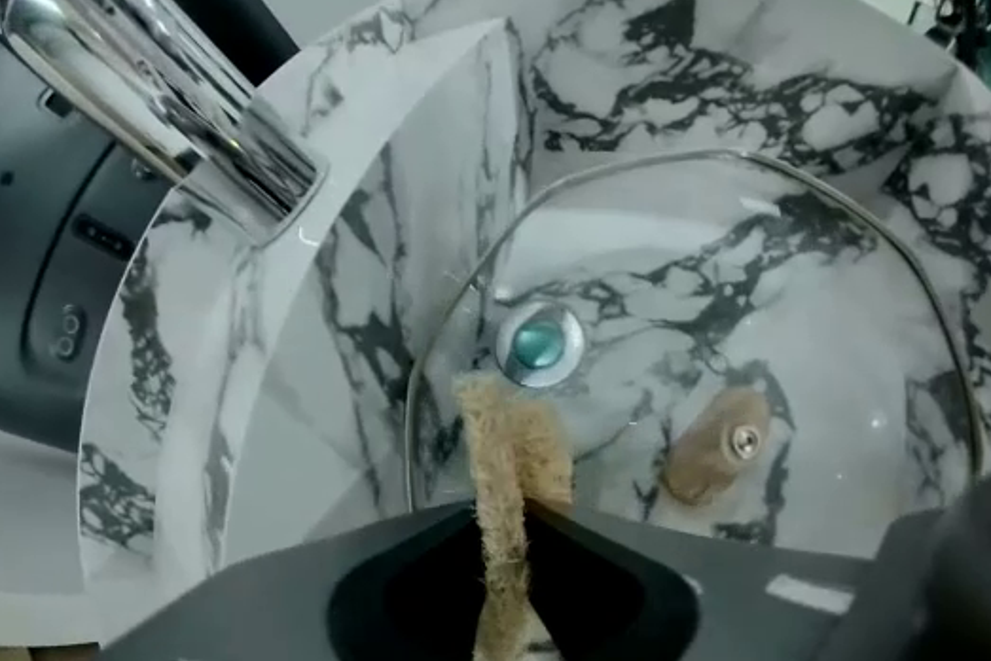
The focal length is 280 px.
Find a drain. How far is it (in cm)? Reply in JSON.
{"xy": [539, 347], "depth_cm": 18.5}
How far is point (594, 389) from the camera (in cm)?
16.7
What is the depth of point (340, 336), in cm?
9.0
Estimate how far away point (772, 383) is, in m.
0.136
